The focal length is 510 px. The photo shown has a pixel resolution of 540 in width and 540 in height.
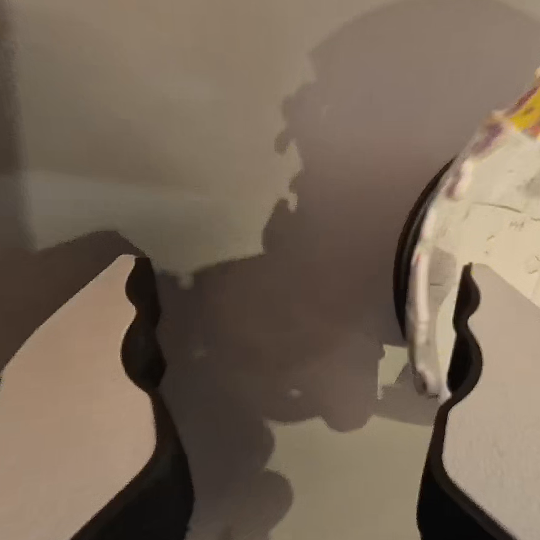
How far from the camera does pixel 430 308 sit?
0.358 feet

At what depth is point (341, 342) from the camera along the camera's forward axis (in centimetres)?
15.7

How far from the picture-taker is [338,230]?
152 mm

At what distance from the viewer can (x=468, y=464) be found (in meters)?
0.068

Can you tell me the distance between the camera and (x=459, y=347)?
9.7 centimetres

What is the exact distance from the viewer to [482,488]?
6.5 cm

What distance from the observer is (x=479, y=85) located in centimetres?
15.3

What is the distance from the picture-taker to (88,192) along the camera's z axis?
14.1 centimetres

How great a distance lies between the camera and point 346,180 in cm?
15.1
